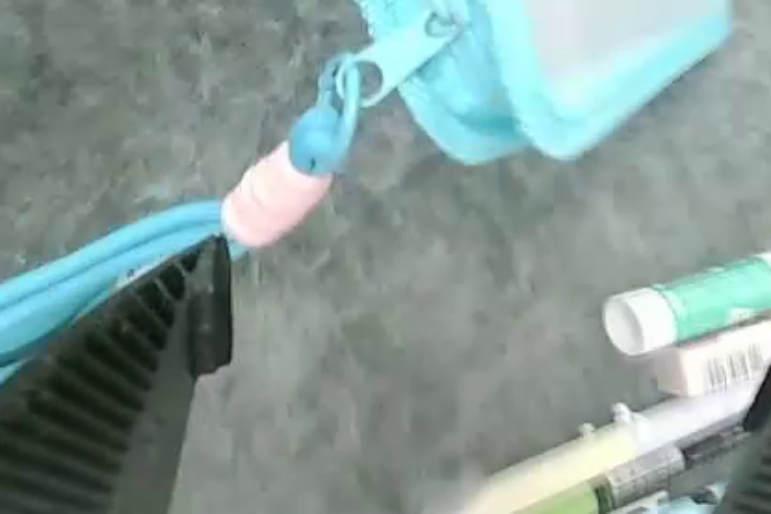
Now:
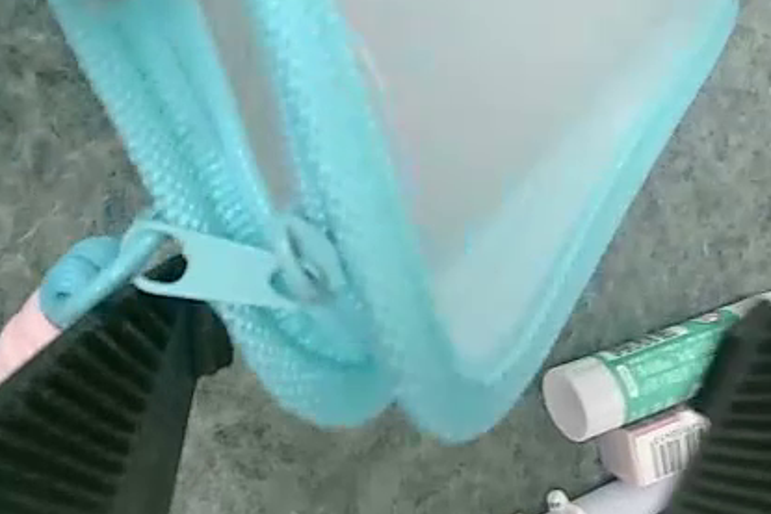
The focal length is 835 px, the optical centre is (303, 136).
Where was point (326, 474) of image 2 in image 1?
[429, 373]
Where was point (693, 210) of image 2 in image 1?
[719, 178]
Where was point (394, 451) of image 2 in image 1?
[484, 359]
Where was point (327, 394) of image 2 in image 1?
moved
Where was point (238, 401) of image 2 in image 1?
[358, 306]
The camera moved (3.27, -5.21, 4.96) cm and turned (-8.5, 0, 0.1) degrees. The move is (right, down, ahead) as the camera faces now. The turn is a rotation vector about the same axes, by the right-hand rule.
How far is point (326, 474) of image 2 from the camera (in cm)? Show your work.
Same point in image 1: (429, 373)
Lens distortion: small
Without the rotation = (429, 373) rotated by (8.5, 0, -0.1) degrees = (426, 243)
Shift in y = 243 − 474 = -231 px
Pixels from centre = 243 − 136 = 107 px
Depth = (focal length × move down − pixels from centre × move ahead) / shift = (835 × (-5.21) − 107 × 4.96) / (-231) = (-4350.35 − 530.72) / (-231) = -4881.07 / (-231) = 21.1 cm
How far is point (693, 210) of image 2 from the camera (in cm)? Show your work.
Same point in image 1: (719, 178)
Lens distortion: small
Without the rotation = (719, 178) rotated by (8.5, 0, -0.1) degrees = (720, 53)
Shift in y = 53 − 210 = -157 px
Pixels from centre = 53 − 136 = -83 px
Depth = (focal length × move down − pixels from centre × move ahead) / shift = (835 × (-5.21) − (-83) × 4.96) / (-157) = (-4350.35 − (-411.68)) / (-157) = -3938.67 / (-157) = 25.1 cm
